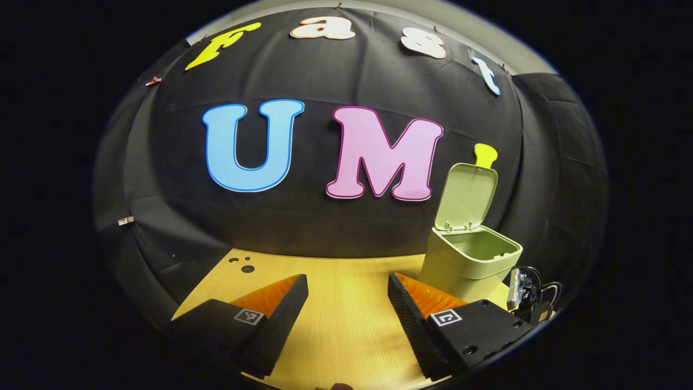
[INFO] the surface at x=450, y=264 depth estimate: 0.292m
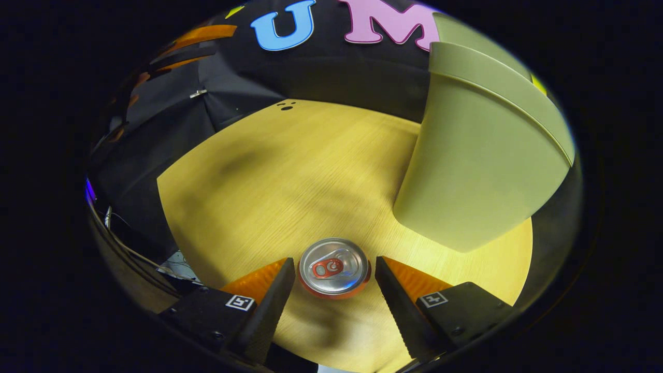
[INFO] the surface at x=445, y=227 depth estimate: 0.188m
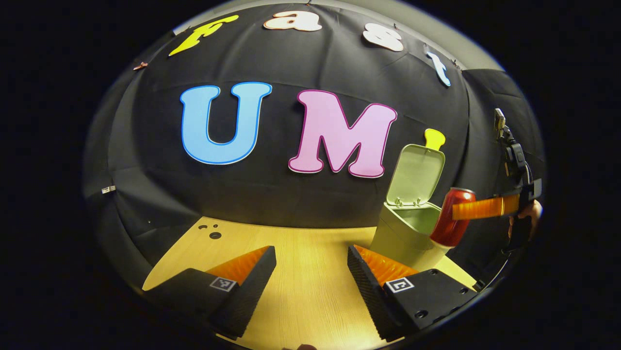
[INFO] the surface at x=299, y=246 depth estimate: 0.547m
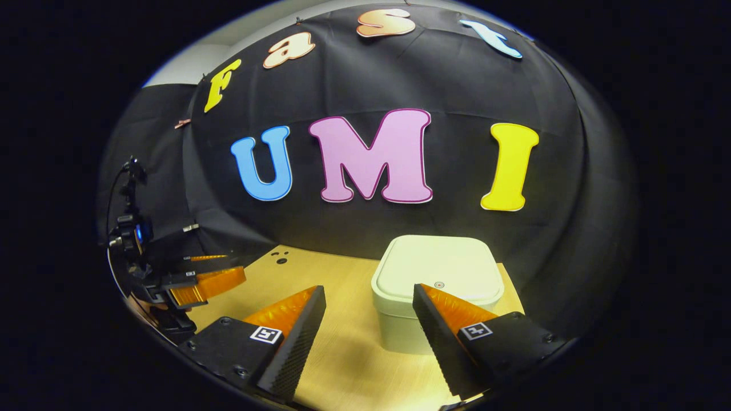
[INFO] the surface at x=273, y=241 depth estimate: 0.819m
